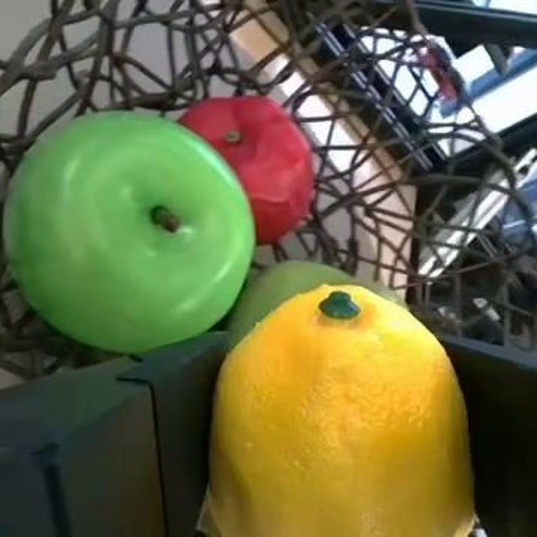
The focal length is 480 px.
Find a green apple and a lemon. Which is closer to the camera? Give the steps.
Green apple: pixel (130, 224), depth ≈ 13.0 cm
Lemon: pixel (342, 449), depth ≈ 7.3 cm
Compare the depths: 7.3 < 13.0
Answer: lemon
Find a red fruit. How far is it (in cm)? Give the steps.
Pixel: (245, 126)
Edge pixels: (222, 98), (300, 218)
Span in pixels = √((300 − 222)² + (218 − 98)²) = 143 px
True span ≈ 6.0 cm
Distance from the camera = focal length × true span / span in pixels = 480 × 6.0 / 143 = 20.1 cm
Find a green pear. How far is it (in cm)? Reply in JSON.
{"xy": [293, 276], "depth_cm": 19.5}
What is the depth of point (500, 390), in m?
0.077
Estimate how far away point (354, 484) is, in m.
0.072
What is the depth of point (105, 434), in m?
0.048
